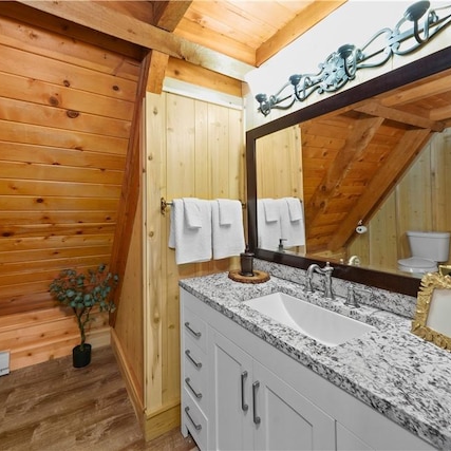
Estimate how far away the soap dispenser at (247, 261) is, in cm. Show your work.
Endpoints: (247, 246), (247, 276)
True size ≈ 17.8 cm
Size in the image = 276 − 246 = 30 px
Focal length ≈ 250 px
Depth = focal length × true size / size in the image = 250 × 17.8 / 30 = 148.3 cm
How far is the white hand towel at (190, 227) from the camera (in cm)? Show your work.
Endpoints: (190, 197), (190, 263)
True size ≈ 37.5 cm
Size in the image = 263 − 197 = 66 px
Depth = focal length × true size / size in the image = 250 × 37.5 / 66 = 142.0 cm
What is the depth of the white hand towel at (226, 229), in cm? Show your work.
Endpoints: (227, 198), (228, 257)
True size ≈ 36.1 cm
Size in the image = √((228 − 227)² + (257 − 198)²) = 59 px
Depth = focal length × true size / size in the image = 250 × 36.1 / 59 = 153.0 cm
